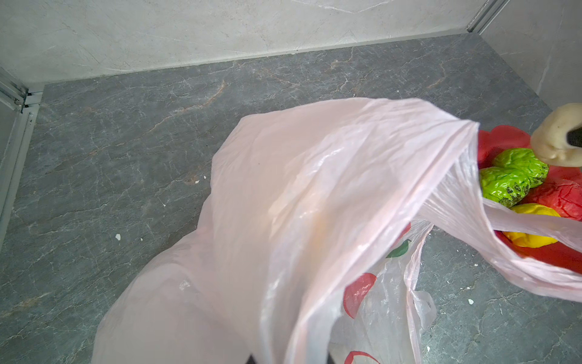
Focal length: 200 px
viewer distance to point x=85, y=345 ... 25.2 cm
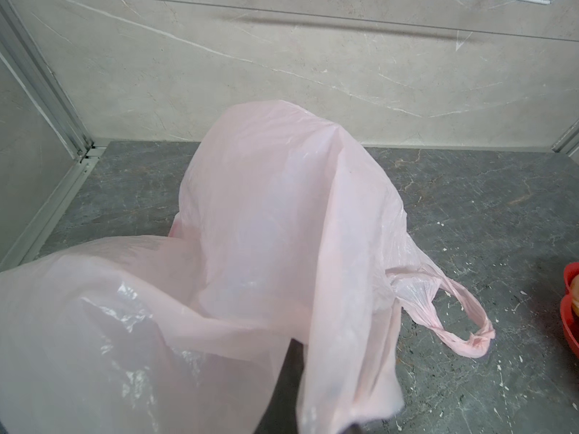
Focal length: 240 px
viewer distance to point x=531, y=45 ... 43.4 cm
